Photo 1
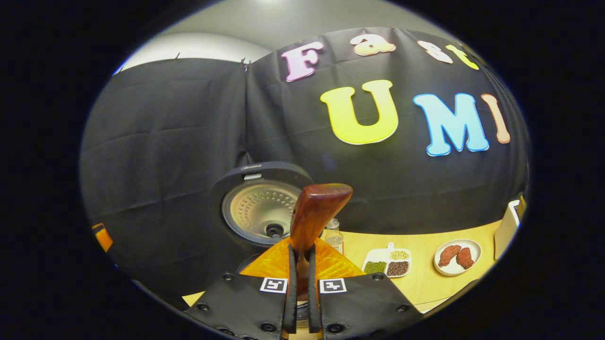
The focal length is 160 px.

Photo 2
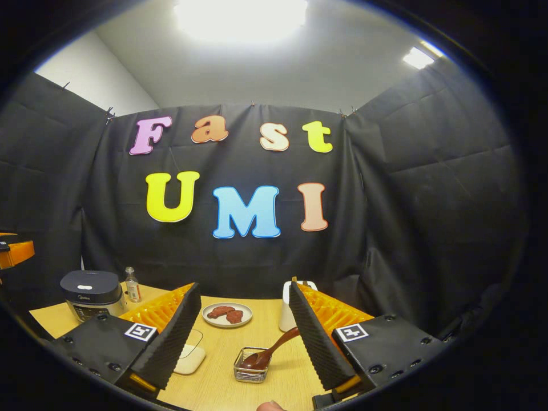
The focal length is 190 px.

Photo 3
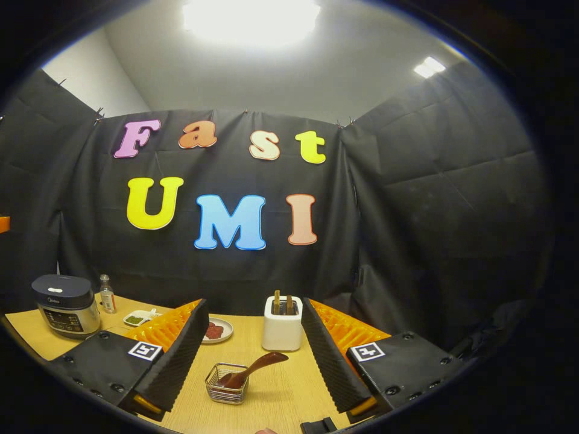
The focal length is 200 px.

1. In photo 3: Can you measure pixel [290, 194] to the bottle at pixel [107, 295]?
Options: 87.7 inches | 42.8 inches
42.8 inches
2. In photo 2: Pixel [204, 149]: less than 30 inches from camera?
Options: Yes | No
No
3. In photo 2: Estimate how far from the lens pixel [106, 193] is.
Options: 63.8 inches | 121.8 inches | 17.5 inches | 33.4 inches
33.4 inches
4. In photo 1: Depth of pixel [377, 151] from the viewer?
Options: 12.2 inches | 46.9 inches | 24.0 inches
24.0 inches
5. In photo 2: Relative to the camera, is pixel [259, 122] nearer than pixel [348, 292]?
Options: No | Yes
No
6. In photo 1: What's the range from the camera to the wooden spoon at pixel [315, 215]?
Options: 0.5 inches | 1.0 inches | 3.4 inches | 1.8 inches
3.4 inches
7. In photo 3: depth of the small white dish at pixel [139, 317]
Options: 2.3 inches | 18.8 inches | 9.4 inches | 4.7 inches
18.8 inches
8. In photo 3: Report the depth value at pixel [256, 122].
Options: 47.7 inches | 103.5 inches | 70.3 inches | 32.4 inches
47.7 inches
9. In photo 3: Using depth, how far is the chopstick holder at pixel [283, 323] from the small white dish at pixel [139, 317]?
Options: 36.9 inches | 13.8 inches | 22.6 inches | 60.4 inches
22.6 inches
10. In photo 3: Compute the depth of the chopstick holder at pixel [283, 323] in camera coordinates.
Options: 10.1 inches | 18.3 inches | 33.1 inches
18.3 inches
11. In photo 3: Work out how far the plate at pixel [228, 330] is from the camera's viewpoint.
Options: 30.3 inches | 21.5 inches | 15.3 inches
21.5 inches
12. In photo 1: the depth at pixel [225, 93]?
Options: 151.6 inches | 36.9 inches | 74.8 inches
36.9 inches
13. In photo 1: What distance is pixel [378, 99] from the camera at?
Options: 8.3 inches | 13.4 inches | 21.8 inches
21.8 inches
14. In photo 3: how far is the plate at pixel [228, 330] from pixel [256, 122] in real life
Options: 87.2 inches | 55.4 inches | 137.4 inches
55.4 inches
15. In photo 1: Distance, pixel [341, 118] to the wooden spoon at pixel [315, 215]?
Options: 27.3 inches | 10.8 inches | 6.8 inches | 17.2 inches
27.3 inches
